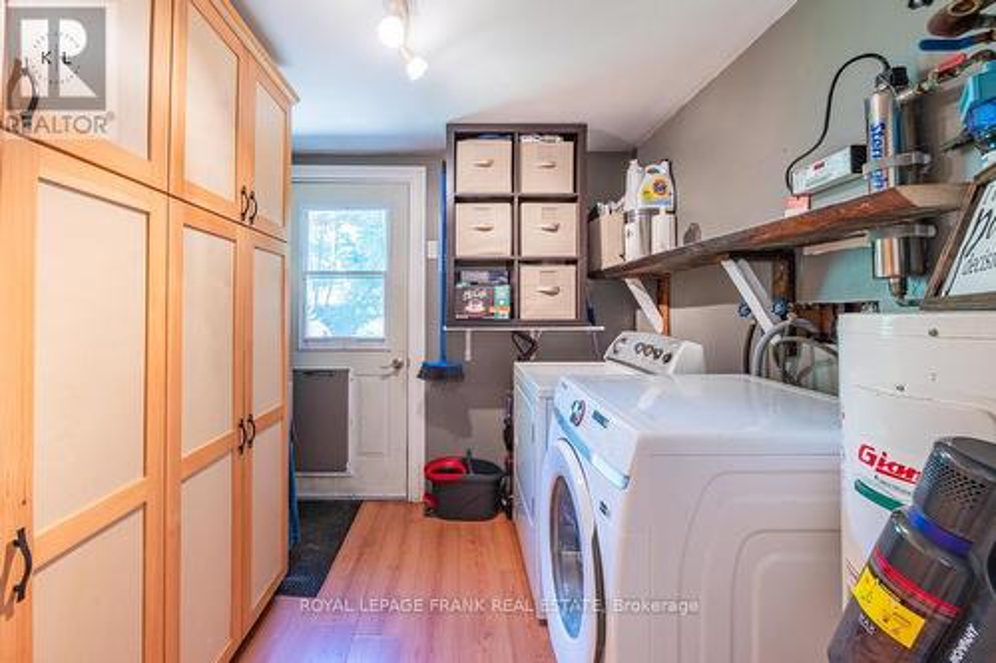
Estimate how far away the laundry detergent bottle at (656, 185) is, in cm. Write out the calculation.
Endpoints: (658, 161), (658, 210)
Real size: about 23.7 cm
Apparent size = 210 - 161 = 49 px
Focal length: about 490 px
Depth = focal length * real size / apparent size = 490 * 23.7 / 49 = 237.0 cm
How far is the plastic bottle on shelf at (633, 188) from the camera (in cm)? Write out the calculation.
Endpoints: (635, 158), (630, 211)
Real size: about 26.8 cm
Apparent size = sqrt((635 - 630)^2 + (211 - 158)^2) = 53 px
Depth = focal length * real size / apparent size = 490 * 26.8 / 53 = 247.8 cm
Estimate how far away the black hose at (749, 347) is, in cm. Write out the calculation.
Endpoints: (753, 321), (744, 373)
Real size: about 20.4 cm
Apparent size = sqrt((753 - 744)^2 + (373 - 321)^2) = 53 px
Depth = focal length * real size / apparent size = 490 * 20.4 / 53 = 188.6 cm
